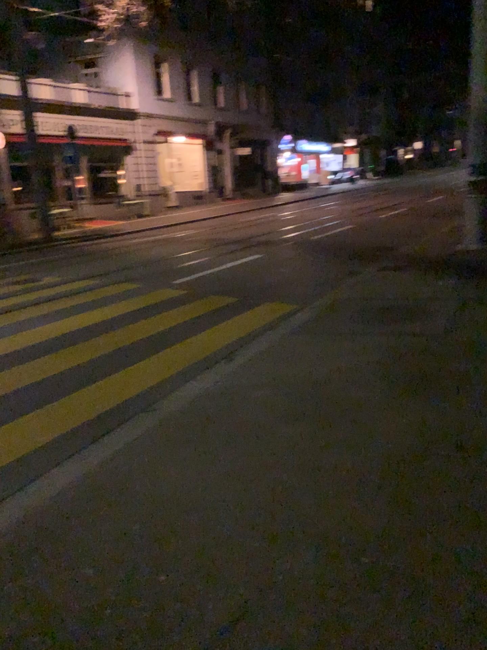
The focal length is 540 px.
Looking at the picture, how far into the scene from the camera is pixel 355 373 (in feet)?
14.9

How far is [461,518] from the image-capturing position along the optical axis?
2.53 meters

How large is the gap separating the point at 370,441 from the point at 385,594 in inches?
51.7

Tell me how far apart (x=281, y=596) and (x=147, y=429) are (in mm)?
2027

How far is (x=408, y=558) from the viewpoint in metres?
2.28

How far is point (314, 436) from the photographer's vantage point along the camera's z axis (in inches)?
138

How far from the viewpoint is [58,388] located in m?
4.81

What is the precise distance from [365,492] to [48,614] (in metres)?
1.58

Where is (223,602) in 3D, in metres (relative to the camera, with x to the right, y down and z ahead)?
(-0.08, 1.12, 2.12)

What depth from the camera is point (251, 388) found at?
4.51 metres

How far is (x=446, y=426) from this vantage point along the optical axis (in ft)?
11.4

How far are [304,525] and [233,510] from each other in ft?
1.29

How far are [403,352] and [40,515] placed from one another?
10.9ft

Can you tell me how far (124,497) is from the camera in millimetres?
3020

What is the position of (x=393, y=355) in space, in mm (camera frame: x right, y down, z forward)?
(1364, 340, 4883)

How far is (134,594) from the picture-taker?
2229 mm

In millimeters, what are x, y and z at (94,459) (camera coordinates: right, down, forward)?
(-976, 930, 3547)
